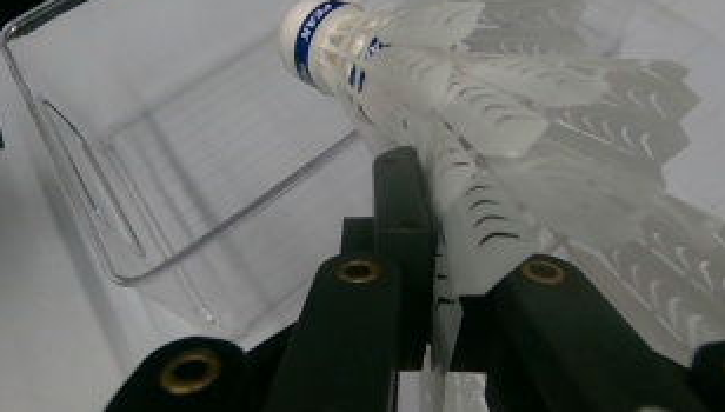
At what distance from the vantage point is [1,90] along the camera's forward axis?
32.5cm

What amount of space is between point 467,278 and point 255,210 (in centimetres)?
9.8

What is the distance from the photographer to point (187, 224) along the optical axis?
25.3cm

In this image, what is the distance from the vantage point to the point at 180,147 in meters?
0.278

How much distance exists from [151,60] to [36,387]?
0.627ft

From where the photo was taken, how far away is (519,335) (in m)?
0.064

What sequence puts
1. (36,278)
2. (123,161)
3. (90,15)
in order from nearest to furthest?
(36,278), (123,161), (90,15)

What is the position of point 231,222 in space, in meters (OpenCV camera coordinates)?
(-0.040, 0.005, 0.159)

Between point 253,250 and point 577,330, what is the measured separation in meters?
0.195

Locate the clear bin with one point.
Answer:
(95, 189)

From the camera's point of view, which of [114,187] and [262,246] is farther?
[114,187]

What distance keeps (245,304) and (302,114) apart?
10.5 cm

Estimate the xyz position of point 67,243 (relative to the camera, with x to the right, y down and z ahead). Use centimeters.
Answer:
(-14.7, 1.9, 26.2)

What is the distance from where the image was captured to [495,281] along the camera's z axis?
2.87 inches

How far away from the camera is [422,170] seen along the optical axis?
0.101 m

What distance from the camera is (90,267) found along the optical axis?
253 millimetres

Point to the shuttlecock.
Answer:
(493, 97)

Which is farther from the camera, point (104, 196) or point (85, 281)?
point (104, 196)

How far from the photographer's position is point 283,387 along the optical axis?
0.054 metres
